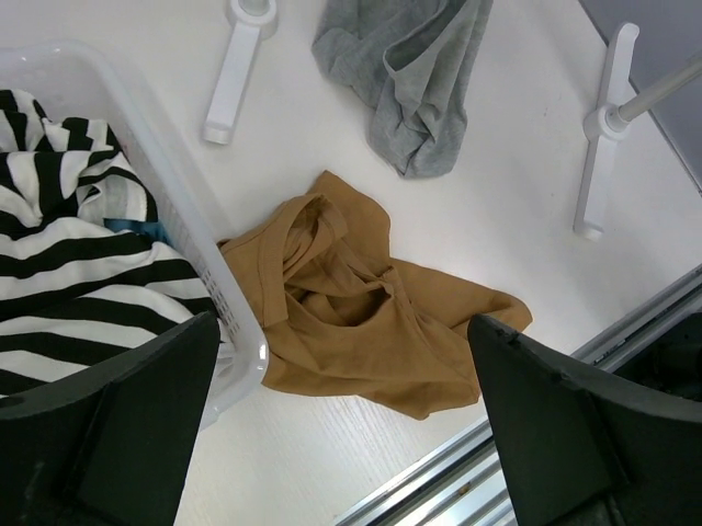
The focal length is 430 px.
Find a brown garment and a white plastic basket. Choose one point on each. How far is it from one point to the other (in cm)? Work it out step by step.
Brown garment: at (362, 322), depth ~ 44.2 cm
White plastic basket: at (69, 77), depth ~ 37.8 cm
Gap across the image ~ 34.8 cm
Depth gap = 44.2 - 37.8 = 6.4 cm
Straight-line distance = sqrt(gap across the image**2 + depth gap**2) = sqrt(34.8**2 + 6.4**2) = 35.4 cm
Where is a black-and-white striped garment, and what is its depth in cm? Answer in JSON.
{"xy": [89, 293], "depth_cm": 34.5}
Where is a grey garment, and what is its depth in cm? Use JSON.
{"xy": [406, 54], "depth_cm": 43.7}
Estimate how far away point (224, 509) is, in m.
0.410
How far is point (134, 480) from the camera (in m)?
0.089
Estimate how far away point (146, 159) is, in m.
0.368
